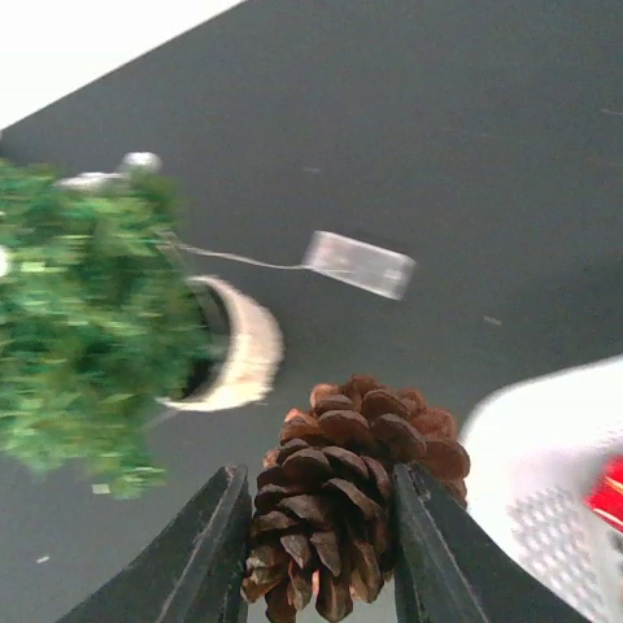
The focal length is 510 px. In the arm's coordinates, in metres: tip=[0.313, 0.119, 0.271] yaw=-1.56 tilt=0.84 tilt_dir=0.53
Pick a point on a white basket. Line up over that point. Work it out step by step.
White basket: at (540, 440)
Spot straight below the gripper: (321, 489)
Gap right in the image: about 0.019 m
Gap up in the image: about 0.010 m
Image right, in the arm's axes = (cos(yaw), sin(yaw)) = (cos(-1.56), sin(-1.56)) = (0.011, -1.000)
Image up, in the arm's axes = (-sin(yaw), cos(yaw)) = (1.000, 0.011)
Move = gap right * image right + gap up * image up = 0.019 * (0.011, -1.000) + 0.010 * (1.000, 0.011) = (0.010, -0.019) m
New position = tip + move = (0.313, 0.119) + (0.010, -0.019) = (0.323, 0.100) m
Distance to move = sqrt(0.010^2 + (-0.019)^2) = 0.021 m
Lined up before the move (within 0.02 m)? 0.021 >= 0.02, so no
